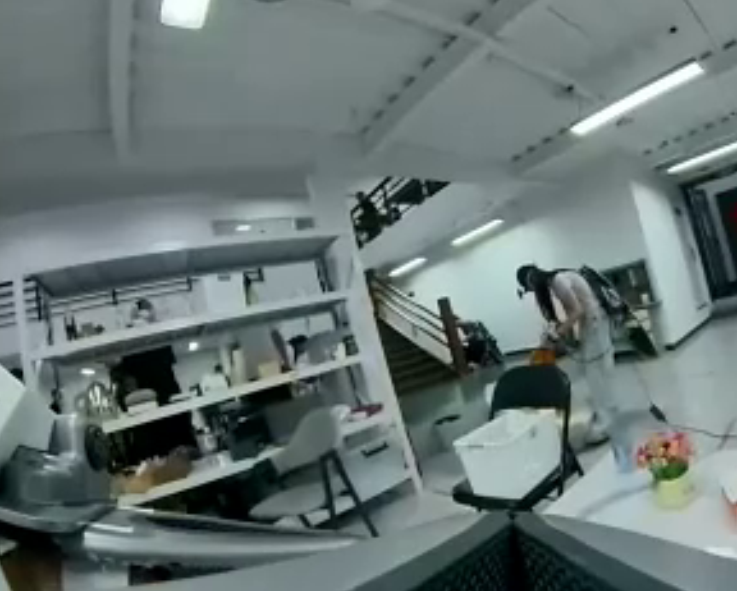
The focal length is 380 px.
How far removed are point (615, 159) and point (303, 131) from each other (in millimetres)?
3745

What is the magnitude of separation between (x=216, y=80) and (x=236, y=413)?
2.115 meters

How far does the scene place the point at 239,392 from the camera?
7.220 ft

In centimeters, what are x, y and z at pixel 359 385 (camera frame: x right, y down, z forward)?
(-8.5, 68.9, 304.9)

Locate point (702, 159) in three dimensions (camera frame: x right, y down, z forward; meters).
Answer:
(4.244, -1.981, 3.725)

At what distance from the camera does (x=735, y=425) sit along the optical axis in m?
1.489

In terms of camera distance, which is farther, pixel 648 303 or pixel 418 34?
pixel 648 303

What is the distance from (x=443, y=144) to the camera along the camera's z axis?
3881 millimetres

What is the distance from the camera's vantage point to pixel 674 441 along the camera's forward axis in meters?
0.697

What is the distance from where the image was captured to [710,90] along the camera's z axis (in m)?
2.795

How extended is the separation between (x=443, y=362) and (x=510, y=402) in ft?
15.420

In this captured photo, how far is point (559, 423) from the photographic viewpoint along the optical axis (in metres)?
1.269

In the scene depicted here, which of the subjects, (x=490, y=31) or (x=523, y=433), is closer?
(x=523, y=433)

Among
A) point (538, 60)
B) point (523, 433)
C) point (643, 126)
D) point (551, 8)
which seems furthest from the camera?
point (643, 126)

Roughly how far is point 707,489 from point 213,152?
3.591 metres

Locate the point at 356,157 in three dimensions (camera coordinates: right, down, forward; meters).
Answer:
(-0.142, -1.227, 3.506)

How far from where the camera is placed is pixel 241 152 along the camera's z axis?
3172mm

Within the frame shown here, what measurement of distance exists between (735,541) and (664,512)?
0.714ft

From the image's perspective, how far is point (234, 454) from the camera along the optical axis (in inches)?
83.72

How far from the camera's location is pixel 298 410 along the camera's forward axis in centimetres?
234.3

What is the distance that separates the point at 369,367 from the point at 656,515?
2428 millimetres

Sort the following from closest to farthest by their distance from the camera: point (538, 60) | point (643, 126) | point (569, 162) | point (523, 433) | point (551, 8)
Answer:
point (523, 433)
point (551, 8)
point (538, 60)
point (643, 126)
point (569, 162)

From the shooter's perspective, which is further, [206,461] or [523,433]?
[206,461]
